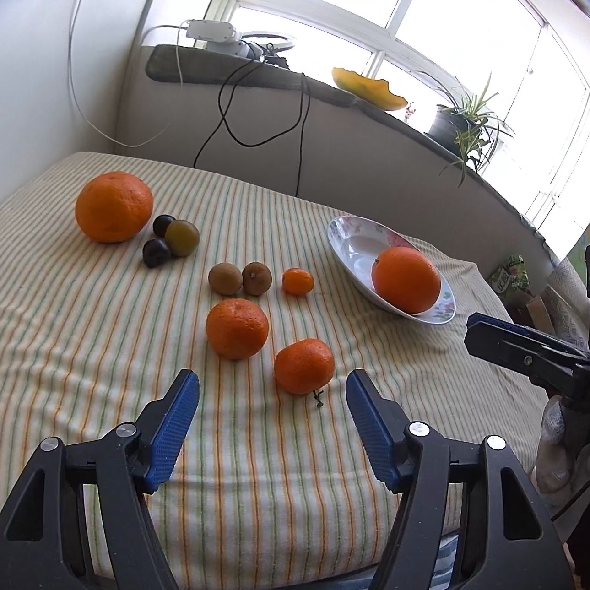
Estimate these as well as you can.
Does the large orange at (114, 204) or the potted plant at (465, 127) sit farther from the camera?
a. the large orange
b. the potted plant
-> b
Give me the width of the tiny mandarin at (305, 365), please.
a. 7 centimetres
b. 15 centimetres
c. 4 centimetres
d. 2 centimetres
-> c
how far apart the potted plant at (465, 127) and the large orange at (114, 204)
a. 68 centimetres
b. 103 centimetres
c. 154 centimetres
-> a
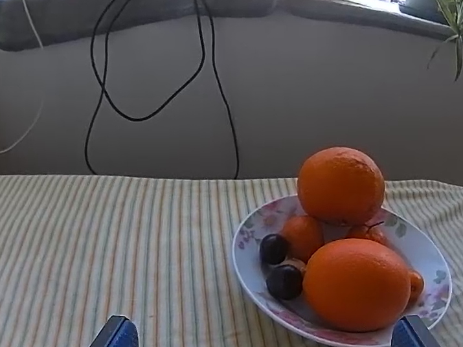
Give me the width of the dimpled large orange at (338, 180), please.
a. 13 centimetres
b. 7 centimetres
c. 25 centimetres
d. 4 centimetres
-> b
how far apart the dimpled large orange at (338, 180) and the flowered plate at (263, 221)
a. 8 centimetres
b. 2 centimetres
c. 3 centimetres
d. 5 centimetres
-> a
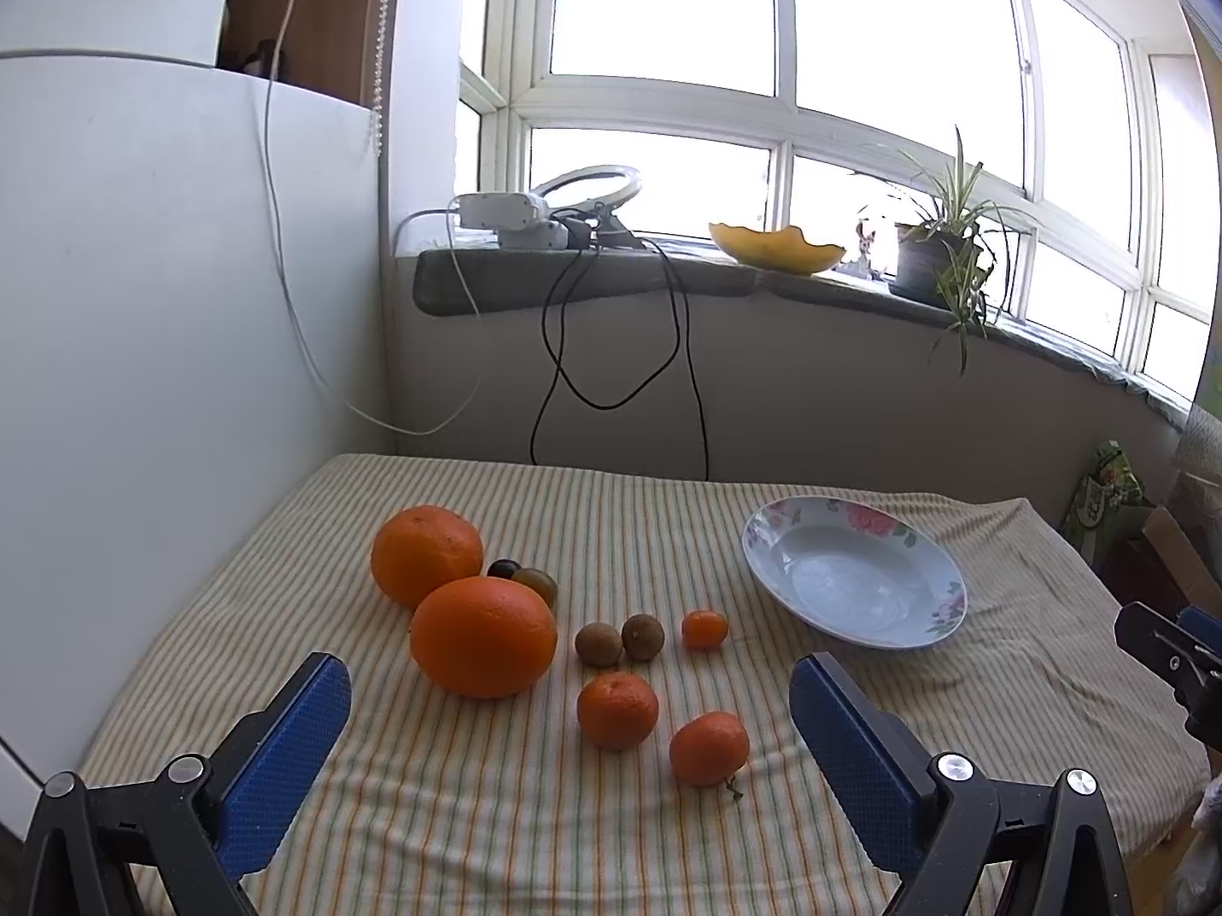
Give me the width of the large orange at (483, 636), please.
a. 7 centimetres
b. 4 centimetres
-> a
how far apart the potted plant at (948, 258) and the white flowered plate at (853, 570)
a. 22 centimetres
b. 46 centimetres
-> b
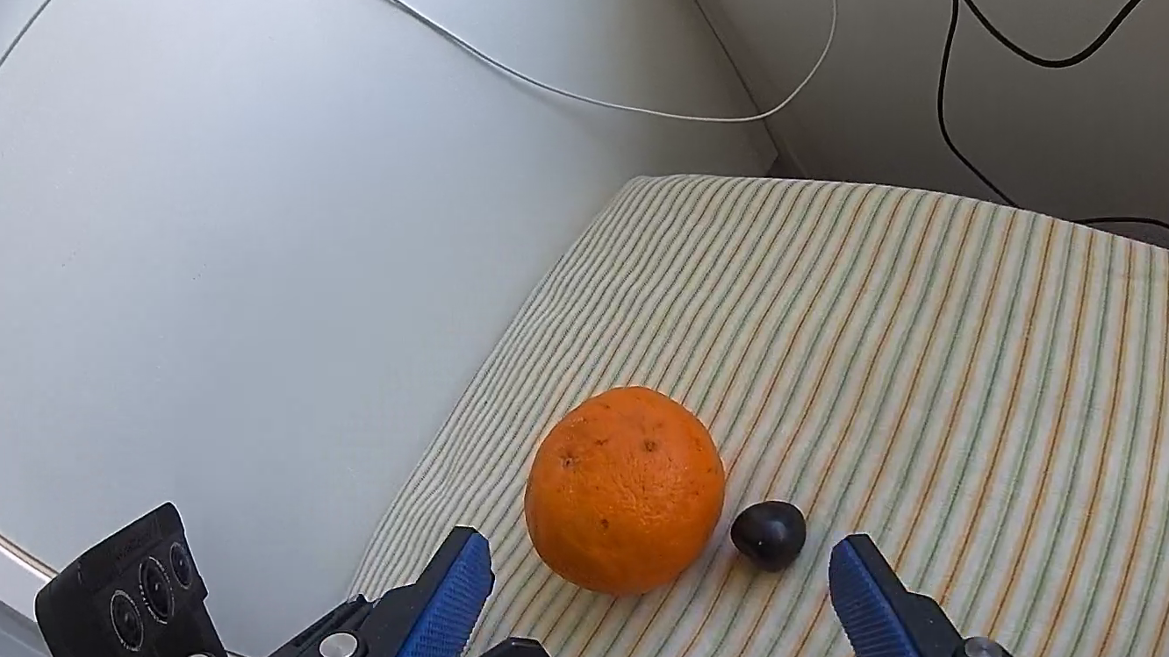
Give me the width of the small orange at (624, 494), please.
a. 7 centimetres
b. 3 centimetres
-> a
